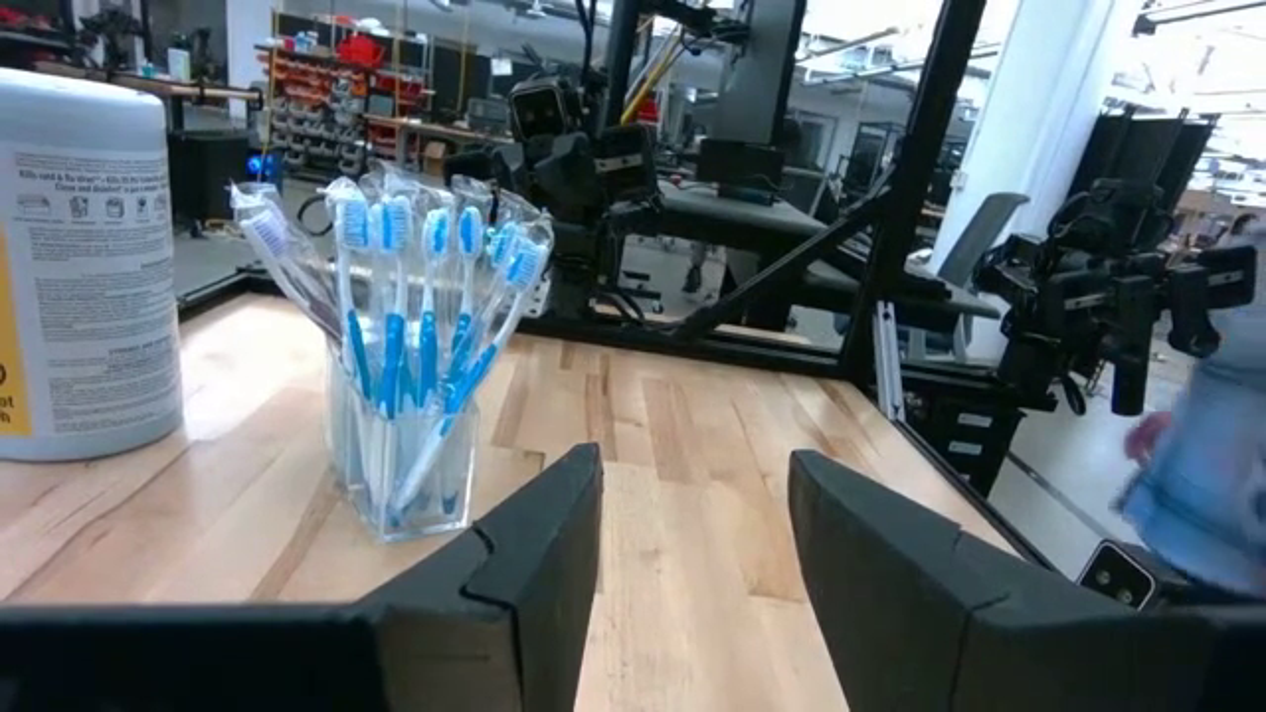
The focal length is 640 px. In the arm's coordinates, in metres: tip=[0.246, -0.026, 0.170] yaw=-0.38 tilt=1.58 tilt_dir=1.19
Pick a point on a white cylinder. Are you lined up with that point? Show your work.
White cylinder: pixel (90, 337)
Going straight down, the gripper lands: below the picture
Error right in the picture ≈ -0.268 m
Error up in the picture ≈ 0.200 m
Picture right, in the arm's axes = (cos(yaw), sin(yaw)) = (cos(-0.38), sin(-0.38)) = (0.929, -0.371)
Picture up, in the arm's axes = (-sin(yaw), cos(yaw)) = (0.371, 0.929)
Move = error right × picture right + error up × picture up = -0.268 × (0.929, -0.371) + 0.200 × (0.371, 0.929) = (-0.175, 0.285) m
Goal = tip + move = (0.246, -0.026) + (-0.175, 0.285) = (0.071, 0.259) m
Length of the move = √((-0.175)² + 0.285²) = 0.334 m
Lined up (within 0.02 m)? 0.334 ≥ 0.02, so no
